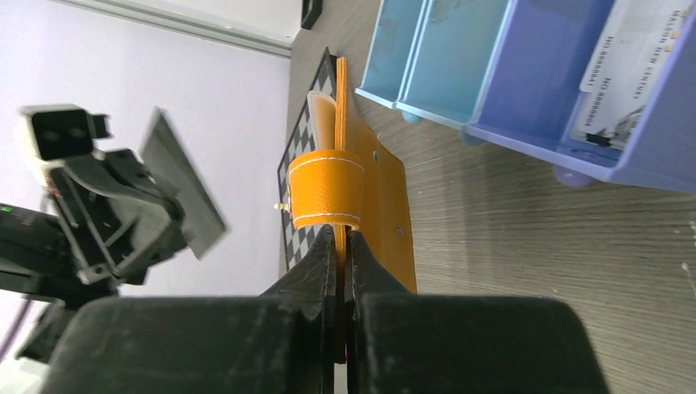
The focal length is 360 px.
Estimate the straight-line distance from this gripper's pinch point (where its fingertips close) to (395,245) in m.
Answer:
0.03

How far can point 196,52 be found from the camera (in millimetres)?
812

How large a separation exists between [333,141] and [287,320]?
0.312 ft

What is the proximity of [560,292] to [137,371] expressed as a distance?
0.762ft

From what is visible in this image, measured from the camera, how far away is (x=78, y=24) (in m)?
0.72

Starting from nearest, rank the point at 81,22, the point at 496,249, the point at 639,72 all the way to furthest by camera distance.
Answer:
the point at 639,72 < the point at 496,249 < the point at 81,22

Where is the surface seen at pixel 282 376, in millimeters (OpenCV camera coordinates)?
(-6, 16, 33)

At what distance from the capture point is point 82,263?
0.27 metres

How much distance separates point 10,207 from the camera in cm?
31.1

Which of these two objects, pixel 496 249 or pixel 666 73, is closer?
pixel 666 73

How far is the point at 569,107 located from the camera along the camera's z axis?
0.654 ft

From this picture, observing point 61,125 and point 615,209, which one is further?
point 61,125

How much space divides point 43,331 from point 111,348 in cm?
40.9

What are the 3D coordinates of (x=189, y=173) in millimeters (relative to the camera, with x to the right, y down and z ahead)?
(-94, -14, 206)

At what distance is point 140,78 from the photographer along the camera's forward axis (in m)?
0.76

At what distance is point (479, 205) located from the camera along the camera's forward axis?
0.27 m

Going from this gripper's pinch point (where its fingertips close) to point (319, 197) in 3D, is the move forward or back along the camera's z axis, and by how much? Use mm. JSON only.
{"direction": "back", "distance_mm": 42}

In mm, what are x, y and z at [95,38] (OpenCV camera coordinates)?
(-529, -332, 730)

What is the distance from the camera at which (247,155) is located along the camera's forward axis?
845mm

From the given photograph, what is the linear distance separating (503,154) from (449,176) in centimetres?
5.8

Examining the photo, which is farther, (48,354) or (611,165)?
(48,354)

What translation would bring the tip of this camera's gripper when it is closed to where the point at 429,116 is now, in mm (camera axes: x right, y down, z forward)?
(50, -65, 62)

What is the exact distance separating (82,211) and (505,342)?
32.5cm

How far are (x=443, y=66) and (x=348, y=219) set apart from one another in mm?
180

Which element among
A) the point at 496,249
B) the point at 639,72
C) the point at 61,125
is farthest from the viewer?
the point at 61,125

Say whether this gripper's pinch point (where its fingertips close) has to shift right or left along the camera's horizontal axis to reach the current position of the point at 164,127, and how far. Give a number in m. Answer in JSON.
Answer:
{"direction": "left", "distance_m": 0.107}

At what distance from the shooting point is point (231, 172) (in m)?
0.83
